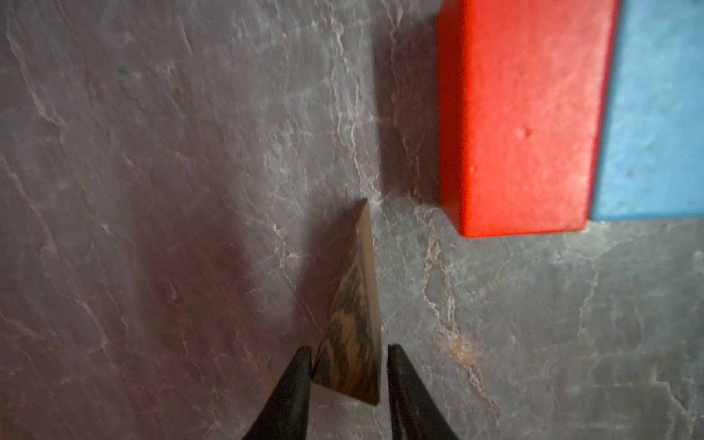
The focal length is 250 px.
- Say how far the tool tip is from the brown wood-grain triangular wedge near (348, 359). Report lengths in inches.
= 0.6
